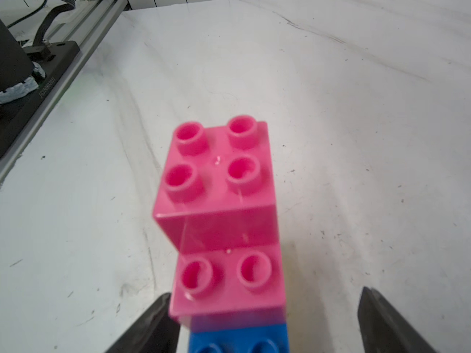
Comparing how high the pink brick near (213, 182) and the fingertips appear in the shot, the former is higher.
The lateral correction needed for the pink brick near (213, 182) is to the left.
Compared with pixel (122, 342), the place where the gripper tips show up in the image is higher.
